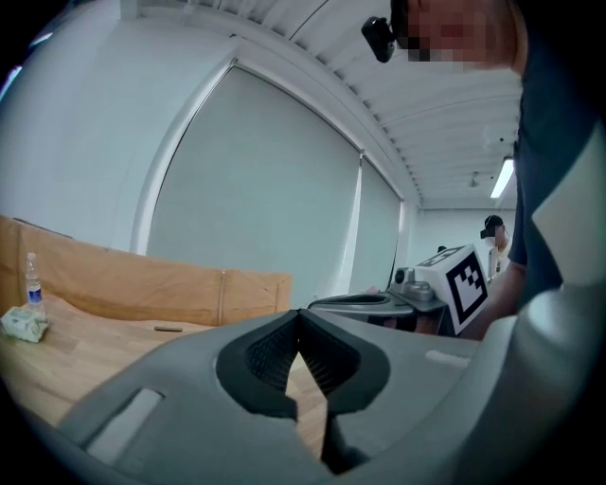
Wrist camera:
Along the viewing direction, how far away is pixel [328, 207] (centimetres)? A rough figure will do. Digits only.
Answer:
140
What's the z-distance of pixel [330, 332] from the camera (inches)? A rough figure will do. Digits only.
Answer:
3
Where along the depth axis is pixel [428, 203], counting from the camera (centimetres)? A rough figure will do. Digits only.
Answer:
296
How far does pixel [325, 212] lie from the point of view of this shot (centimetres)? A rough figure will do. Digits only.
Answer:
138
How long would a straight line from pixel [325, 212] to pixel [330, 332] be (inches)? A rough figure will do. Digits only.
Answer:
54
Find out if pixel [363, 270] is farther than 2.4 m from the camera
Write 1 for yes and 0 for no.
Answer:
0
